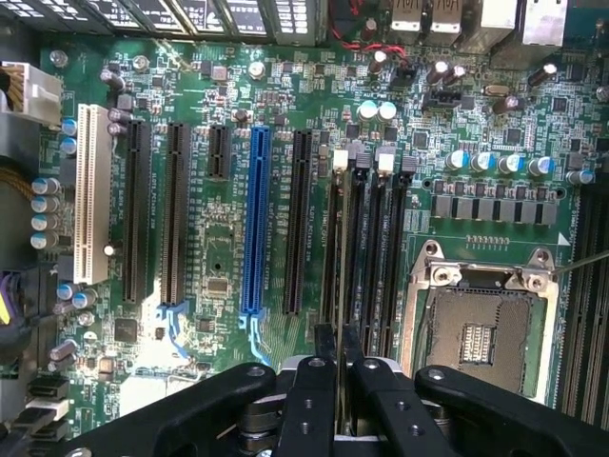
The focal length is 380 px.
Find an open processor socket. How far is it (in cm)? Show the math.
Location: (476, 328)
Endpoints: (405, 312), (555, 326)
Size in pixels = √((555 − 405)² + (326 − 312)²) = 151 px
Real size ≈ 7.7 cm
Distance = focal length × real size / size in pixels = 380 × 7.7 / 151 = 19.4 cm
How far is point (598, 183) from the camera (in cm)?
17.9
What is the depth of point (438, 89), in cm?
17.1
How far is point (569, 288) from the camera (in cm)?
18.7
